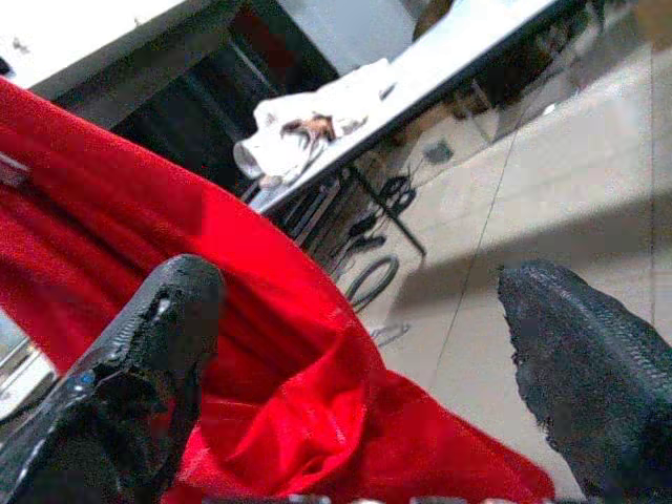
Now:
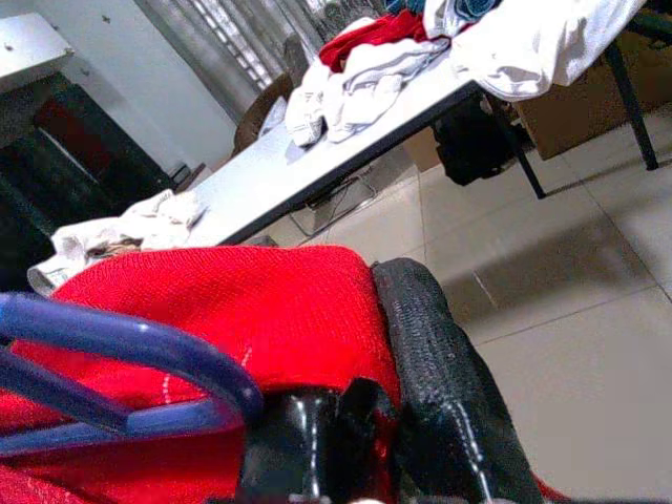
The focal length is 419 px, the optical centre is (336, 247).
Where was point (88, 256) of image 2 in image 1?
[283, 132]
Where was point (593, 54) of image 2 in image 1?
out of view
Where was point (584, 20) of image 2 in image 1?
out of view
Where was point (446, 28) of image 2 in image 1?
out of view
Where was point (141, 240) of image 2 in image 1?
[330, 117]
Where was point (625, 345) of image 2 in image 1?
out of view
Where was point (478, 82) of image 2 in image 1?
out of view
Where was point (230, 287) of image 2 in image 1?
moved
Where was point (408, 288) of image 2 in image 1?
on the gripper
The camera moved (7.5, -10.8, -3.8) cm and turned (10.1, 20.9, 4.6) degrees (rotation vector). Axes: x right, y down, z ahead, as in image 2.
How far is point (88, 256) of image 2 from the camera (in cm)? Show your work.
In image 1: (283, 132)
Lens distortion: small
Corrected for the turn = (283, 132) rotated by (-10.1, -20.9, -4.6) degrees = (109, 211)
Shift in y = 211 - 256 = -45 px
Pixels from centre = 211 - 247 = -36 px
Depth = (focal length * move down - pixels from centre * move ahead) / shift = (419 * (-10.8) - (-36) * (-3.8)) / (-45) = (-4525.2 - 136.8) / (-45) = -4662 / (-45) = 103.6 cm
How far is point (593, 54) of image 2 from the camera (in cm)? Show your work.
In image 1: out of view, so can't triangulate
Estimated depth: about 48.4 cm
